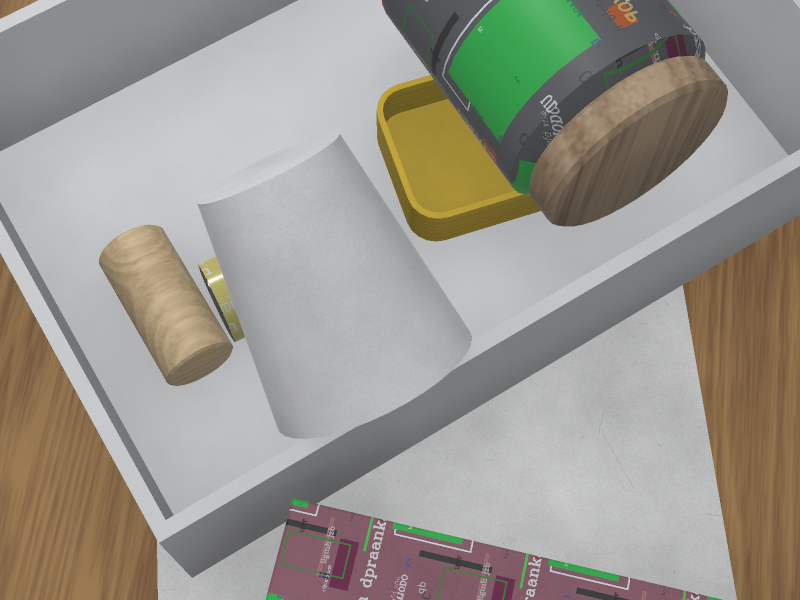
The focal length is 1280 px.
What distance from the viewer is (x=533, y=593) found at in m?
0.415

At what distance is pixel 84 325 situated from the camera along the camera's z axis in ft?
1.648

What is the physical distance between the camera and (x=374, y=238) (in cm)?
40.3

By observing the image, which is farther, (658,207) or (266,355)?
(658,207)

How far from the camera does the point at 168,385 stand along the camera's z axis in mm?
494

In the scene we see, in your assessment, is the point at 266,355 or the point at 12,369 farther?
the point at 12,369

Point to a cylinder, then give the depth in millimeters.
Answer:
(165, 305), 476 millimeters

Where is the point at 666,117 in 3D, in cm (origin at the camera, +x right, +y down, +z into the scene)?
(9.1, -6.2, 43.6)

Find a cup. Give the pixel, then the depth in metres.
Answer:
[328,289], 0.395 metres

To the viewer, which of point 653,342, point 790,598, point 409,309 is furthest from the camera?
point 653,342

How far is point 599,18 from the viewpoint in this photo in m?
0.430

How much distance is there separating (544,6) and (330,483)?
0.608 feet

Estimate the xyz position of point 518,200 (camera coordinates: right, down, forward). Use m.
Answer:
(0.047, -0.039, 0.504)

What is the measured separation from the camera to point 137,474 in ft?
1.341

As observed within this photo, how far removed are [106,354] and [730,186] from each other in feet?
0.859

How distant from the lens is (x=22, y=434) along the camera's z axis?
0.490 metres

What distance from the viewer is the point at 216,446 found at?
486mm

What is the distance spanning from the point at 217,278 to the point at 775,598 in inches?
9.38

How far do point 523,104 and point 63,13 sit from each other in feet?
0.581
